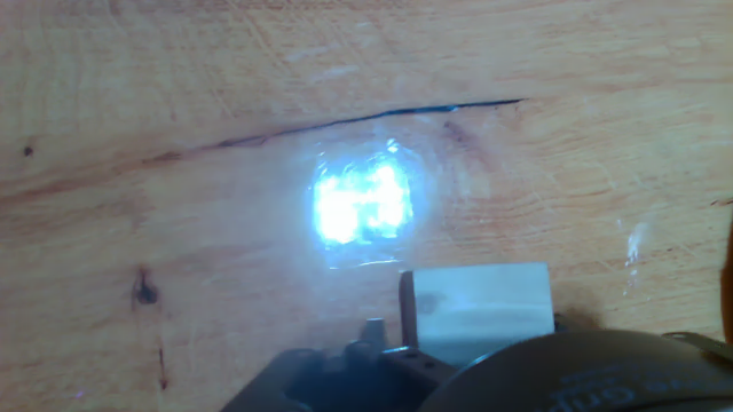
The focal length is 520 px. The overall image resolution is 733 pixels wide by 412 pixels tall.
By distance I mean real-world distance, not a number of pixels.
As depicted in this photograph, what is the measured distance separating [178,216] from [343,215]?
3.00 inches

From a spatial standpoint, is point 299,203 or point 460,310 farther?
point 299,203

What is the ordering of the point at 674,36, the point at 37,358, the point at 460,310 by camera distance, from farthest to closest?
the point at 674,36 → the point at 37,358 → the point at 460,310

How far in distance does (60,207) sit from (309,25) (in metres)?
0.144

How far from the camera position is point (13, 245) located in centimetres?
23.7

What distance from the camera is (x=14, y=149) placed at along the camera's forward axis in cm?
24.2

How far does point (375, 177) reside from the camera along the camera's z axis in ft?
0.801

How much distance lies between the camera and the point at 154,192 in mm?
241

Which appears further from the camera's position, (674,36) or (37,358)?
(674,36)

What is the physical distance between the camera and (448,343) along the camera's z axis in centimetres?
18.6

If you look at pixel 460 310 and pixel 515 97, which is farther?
pixel 515 97

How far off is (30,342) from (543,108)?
0.260 metres

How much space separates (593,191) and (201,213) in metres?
0.184

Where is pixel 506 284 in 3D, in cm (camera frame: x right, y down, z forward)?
(4.9, 2.8, 19.1)

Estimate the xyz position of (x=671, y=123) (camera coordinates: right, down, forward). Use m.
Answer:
(0.143, -0.041, 0.250)

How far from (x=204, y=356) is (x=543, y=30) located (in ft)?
0.729

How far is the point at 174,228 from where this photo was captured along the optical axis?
0.240m

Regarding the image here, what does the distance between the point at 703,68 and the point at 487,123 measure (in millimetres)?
111

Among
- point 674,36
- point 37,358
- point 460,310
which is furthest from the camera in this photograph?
point 674,36

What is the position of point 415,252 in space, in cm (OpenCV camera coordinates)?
(1.9, 2.1, 24.0)

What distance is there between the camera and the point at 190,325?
234 millimetres

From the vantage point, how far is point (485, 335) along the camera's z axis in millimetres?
187

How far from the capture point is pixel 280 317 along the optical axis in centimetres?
23.5
